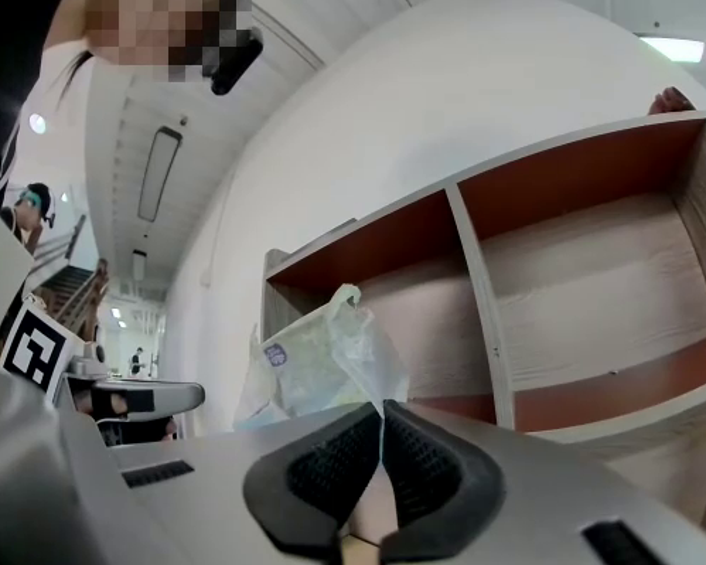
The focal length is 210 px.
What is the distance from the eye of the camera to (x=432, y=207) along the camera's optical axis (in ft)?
0.66

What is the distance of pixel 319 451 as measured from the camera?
6.2cm

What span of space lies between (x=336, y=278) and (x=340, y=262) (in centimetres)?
6.0

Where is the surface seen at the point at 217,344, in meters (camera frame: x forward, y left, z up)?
(0.867, 0.612, -0.269)

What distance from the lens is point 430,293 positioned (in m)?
0.30

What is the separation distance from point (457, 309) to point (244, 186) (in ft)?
4.30

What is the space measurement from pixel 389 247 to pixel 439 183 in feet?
0.36

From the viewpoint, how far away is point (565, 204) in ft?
0.58

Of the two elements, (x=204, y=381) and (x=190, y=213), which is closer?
(x=204, y=381)

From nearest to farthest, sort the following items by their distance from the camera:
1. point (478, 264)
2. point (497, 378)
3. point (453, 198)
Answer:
point (497, 378) < point (478, 264) < point (453, 198)

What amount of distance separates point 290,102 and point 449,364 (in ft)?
5.33

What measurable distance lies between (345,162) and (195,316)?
138.0cm

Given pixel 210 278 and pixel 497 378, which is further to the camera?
pixel 210 278

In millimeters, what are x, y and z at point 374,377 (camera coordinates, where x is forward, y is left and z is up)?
(100, -10, -47)

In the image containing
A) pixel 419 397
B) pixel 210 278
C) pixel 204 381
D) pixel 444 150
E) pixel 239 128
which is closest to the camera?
pixel 419 397

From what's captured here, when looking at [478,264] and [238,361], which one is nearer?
[478,264]

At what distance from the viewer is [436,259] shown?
30.2cm

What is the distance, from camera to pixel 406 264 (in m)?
0.33

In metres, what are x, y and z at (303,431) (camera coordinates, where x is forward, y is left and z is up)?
(0.071, 0.020, -0.056)

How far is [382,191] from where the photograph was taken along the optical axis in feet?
1.31

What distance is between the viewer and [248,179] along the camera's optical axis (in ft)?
3.69

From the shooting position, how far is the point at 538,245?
21.3cm

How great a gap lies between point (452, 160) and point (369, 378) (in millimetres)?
374
